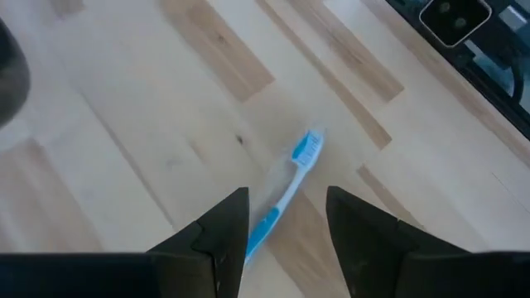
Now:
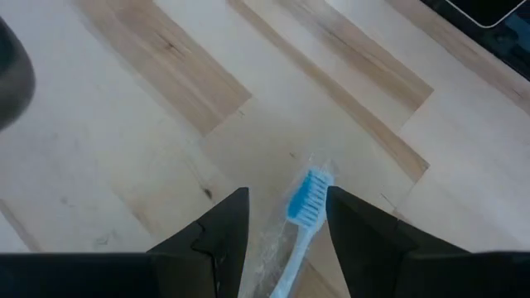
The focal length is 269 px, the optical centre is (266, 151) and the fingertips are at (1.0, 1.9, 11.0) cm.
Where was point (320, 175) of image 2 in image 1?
[315, 135]
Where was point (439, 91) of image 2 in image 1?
[409, 90]
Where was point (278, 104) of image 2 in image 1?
[293, 87]
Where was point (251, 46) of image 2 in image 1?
[278, 45]
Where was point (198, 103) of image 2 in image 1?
[238, 80]
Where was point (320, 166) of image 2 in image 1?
[316, 129]
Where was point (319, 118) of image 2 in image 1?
[319, 98]
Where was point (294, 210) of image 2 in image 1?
[295, 154]
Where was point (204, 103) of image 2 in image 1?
[242, 81]
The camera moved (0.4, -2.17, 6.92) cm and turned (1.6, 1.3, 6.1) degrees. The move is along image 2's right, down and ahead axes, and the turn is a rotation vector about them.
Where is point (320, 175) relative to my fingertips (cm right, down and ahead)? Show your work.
Match in image 1: (315, 135)
Lens distortion: small
Without the rotation = (315, 135) rotated by (-1.6, -1.3, -6.1) degrees = (307, 138)
Parallax in y = 138 - 175 = -37 px
Pixels from centre = 138 - 151 = -13 px
Depth = (focal length · move down - pixels from centre · move ahead) / parallax = (269 · (-2.17) - (-13) · 6.92) / (-37) = (-583.73 - (-89.96)) / (-37) = -493.77 / (-37) = 13.3 cm
Right of the camera = (x - centre x) · depth / focal length = (320 - 266) · 13.3 / 269 = 2.7 cm
Down from the camera = (y - centre y) · depth / focal length = (175 - 151) · 13.3 / 269 = 1.2 cm
Offset = (right, down, depth) - fingertips = (2.7, 1.2, 13.3) - (1.0, 1.9, 11.0) = (1.7, -0.7, 2.3) cm
Between the fingers? no
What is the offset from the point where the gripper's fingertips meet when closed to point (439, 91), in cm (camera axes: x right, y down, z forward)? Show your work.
Match in image 1: (409, 90)
Lens distortion: small
Without the rotation = (409, 90) rotated by (-1.6, -1.3, -6.1) degrees = (394, 84)
Parallax in x = 394 - 439 = -45 px
Pixels from centre = 394 - 266 = 128 px
Depth = (focal length · move right - pixels from centre · move ahead) / parallax = (269 · 0.4 - 128 · 6.92) / (-45) = (107.6 - 885.76) / (-45) = -778.16 / (-45) = 17.3 cm
Right of the camera = (x - centre x) · depth / focal length = (439 - 266) · 17.3 / 269 = 11.1 cm
Down from the camera = (y - centre y) · depth / focal length = (91 - 151) · 17.3 / 269 = -3.9 cm
Offset = (right, down, depth) - fingertips = (11.1, -3.9, 17.3) - (1.0, 1.9, 11.0) = (10.1, -5.8, 6.3) cm
Between the fingers? no
